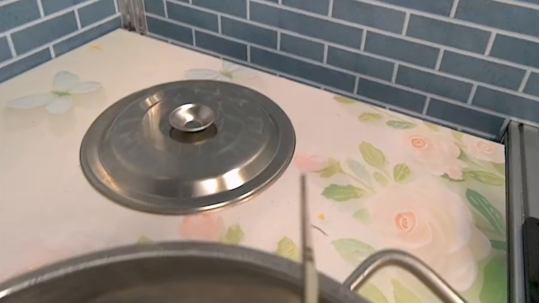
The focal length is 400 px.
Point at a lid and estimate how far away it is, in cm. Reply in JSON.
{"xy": [191, 143], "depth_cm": 48.0}
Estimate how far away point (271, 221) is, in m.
0.421
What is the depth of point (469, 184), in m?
0.500
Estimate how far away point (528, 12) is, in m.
0.538
